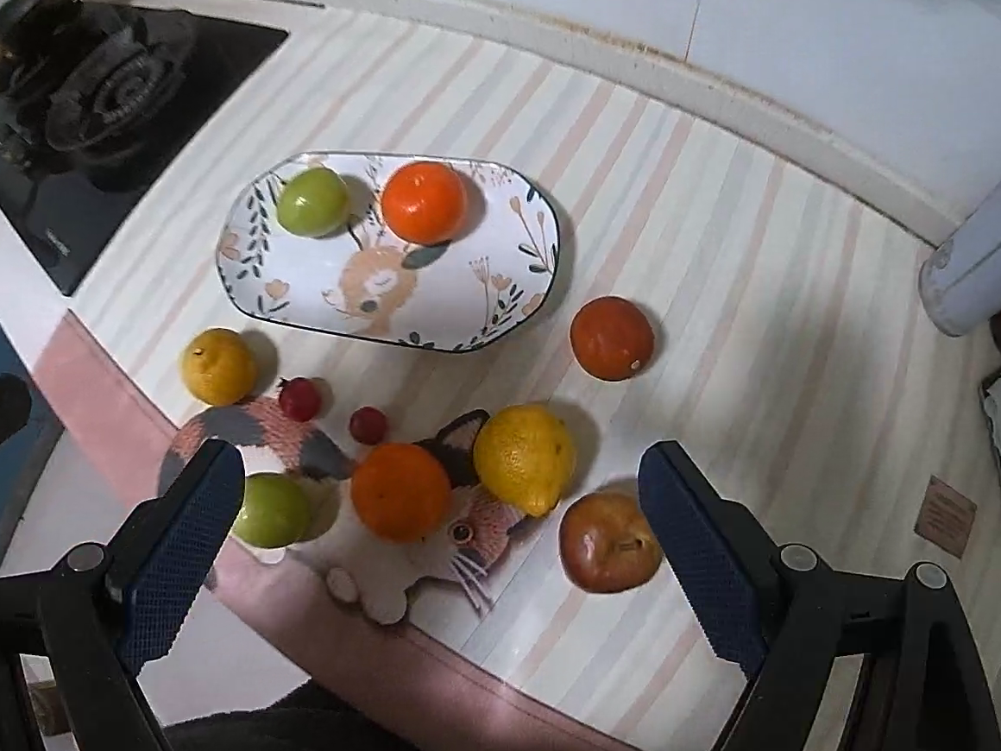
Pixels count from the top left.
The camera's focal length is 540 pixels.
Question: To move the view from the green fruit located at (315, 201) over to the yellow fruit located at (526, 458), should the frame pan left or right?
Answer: Right.

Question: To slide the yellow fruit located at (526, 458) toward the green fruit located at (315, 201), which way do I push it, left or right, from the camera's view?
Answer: Left.

